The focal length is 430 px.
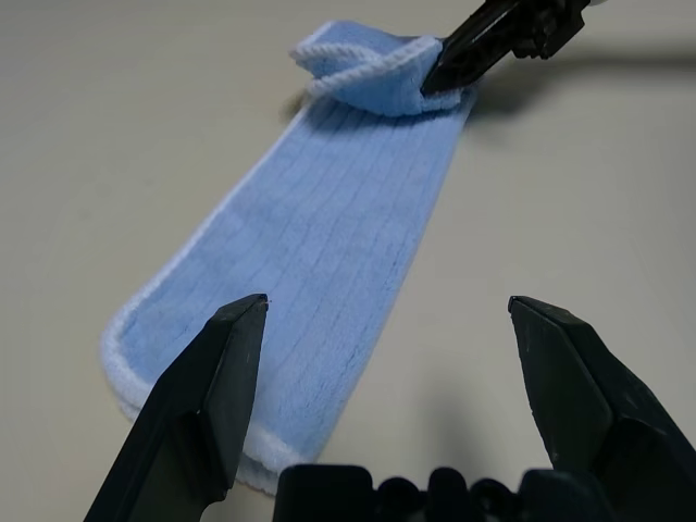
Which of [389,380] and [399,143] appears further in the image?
[399,143]

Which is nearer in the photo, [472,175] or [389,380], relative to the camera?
[389,380]

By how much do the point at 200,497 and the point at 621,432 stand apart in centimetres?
8.0

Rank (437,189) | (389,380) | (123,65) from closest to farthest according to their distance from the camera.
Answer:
(389,380), (437,189), (123,65)

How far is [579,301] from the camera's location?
207 mm

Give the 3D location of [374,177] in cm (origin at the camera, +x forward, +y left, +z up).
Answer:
(27.1, -1.6, 5.5)

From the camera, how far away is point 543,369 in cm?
10.2

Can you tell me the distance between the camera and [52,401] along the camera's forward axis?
0.194 meters

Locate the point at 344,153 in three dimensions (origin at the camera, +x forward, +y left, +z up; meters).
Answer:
(0.288, 0.003, 0.074)

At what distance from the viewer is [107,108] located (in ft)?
1.223

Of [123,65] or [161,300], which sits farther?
[123,65]

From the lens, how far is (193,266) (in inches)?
9.28

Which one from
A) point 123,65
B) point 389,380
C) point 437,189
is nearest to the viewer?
point 389,380

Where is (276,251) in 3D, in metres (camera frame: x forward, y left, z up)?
(0.238, 0.040, 0.007)

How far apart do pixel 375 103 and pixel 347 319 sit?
171mm

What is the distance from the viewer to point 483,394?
18.2cm

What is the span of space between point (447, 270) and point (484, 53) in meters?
0.159

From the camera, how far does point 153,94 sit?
38.2 centimetres

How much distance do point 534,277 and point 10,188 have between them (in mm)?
354

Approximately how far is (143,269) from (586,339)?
0.227m

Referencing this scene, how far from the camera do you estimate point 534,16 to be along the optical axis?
270 mm

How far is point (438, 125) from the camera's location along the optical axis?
300 mm
